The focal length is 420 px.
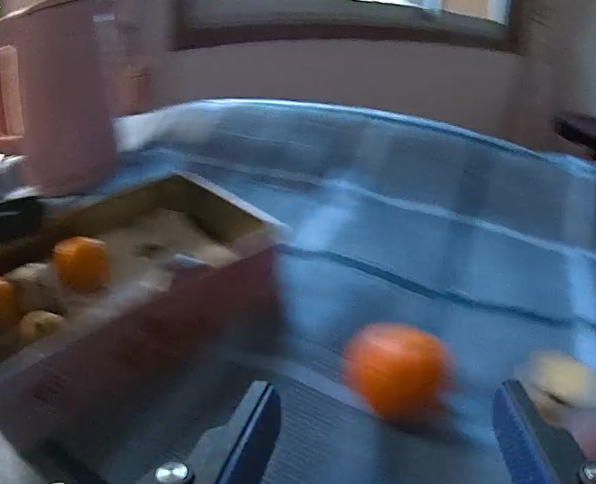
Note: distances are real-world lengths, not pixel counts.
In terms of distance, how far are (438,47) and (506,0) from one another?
25.88 inches

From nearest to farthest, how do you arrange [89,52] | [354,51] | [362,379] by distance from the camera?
1. [362,379]
2. [89,52]
3. [354,51]

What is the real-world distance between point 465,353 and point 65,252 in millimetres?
268

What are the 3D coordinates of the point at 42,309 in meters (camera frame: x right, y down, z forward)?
(-0.173, 0.039, 0.242)

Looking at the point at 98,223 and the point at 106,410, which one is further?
the point at 98,223

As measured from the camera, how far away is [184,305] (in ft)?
0.697

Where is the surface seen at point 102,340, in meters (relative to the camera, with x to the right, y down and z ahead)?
(-0.097, 0.044, 0.184)

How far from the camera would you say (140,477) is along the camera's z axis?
15.6 cm

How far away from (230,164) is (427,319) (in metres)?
0.283

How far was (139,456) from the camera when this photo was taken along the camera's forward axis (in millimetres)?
167

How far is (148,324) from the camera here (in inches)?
7.91

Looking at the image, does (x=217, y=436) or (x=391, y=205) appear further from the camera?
(x=391, y=205)

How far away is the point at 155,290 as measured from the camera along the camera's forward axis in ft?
0.653

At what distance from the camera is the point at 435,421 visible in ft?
0.585

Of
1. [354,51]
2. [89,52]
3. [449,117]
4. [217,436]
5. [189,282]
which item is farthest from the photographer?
[449,117]

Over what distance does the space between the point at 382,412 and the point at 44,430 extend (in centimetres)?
17.0

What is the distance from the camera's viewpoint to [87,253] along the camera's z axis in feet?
0.886

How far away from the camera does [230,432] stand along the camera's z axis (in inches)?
3.54

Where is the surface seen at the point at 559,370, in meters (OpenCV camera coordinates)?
(0.123, 0.061, 0.165)

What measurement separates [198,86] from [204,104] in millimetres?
790

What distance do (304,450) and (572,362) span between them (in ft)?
0.448

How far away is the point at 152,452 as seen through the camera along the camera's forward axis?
0.169 meters

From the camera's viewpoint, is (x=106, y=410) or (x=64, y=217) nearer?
(x=106, y=410)
